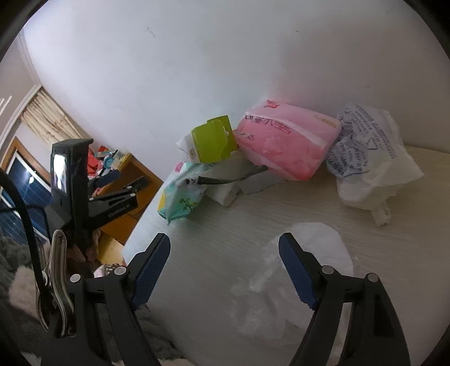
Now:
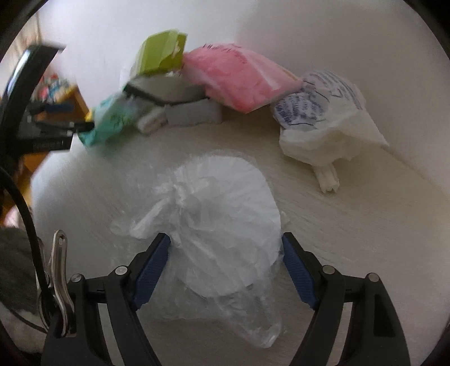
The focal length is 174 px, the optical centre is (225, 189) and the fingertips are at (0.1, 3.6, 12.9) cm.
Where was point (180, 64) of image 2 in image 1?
[235, 146]
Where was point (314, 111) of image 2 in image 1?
[358, 160]
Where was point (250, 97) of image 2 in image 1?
[306, 166]
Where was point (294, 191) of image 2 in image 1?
[357, 233]
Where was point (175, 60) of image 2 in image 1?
[230, 144]
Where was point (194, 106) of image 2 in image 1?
[262, 176]
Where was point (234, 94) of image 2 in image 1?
[292, 169]
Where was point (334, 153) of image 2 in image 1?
[381, 197]
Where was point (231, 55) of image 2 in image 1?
[275, 129]
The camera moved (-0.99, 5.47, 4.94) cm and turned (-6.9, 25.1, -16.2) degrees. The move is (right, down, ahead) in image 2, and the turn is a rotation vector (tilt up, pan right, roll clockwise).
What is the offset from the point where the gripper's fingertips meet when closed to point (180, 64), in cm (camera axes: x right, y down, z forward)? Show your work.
Same point in image 1: (235, 146)
Lens distortion: too large to triangulate
Depth ≈ 15.7 cm
Right of the camera ≈ -5.2 cm
Down from the camera ≈ -14.3 cm
From the fingertips = (right, down, depth) - fingertips = (-5.2, -14.3, 15.7) - (0.1, 3.6, 12.9) = (-5.3, -17.9, 2.8) cm
Would closing now pinch that exact spot? no
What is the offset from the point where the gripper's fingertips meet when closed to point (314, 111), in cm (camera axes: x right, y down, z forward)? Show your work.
Same point in image 1: (358, 160)
Lens distortion: too large to triangulate
Depth ≈ 13.4 cm
Right of the camera ≈ 8.2 cm
Down from the camera ≈ -7.2 cm
From the fingertips = (right, down, depth) - fingertips = (8.2, -7.2, 13.4) - (0.1, 3.6, 12.9) = (8.1, -10.8, 0.5) cm
Would closing now pinch that exact spot? no
